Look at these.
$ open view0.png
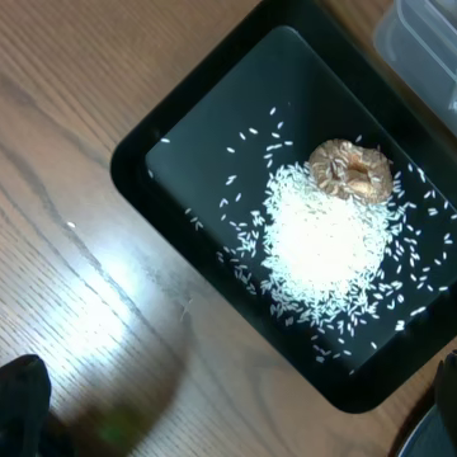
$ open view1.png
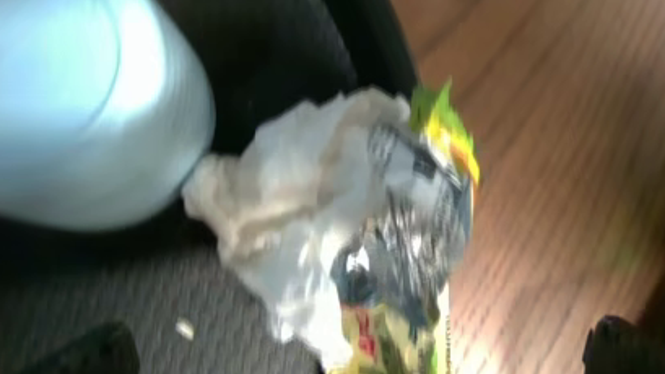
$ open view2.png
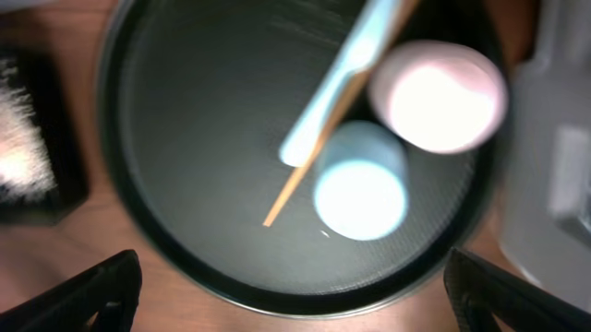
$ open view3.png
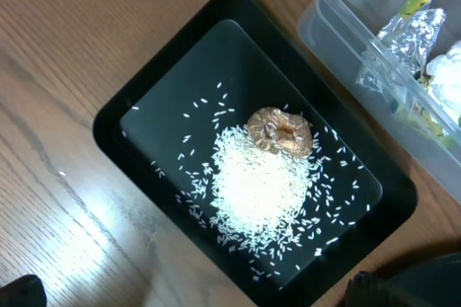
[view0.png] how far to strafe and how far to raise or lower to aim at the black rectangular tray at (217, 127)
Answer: Shift it 2.0 centimetres left and 0.2 centimetres up.
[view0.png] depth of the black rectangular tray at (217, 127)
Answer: It's 31.9 centimetres away.
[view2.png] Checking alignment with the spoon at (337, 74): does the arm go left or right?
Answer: right
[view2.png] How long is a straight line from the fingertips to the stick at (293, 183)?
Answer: 19.1 centimetres from the fingertips.
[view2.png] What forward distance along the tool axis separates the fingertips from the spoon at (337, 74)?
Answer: About 18.4 centimetres.
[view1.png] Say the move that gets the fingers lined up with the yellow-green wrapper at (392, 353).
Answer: About 1.0 centimetres right and 5.3 centimetres down.
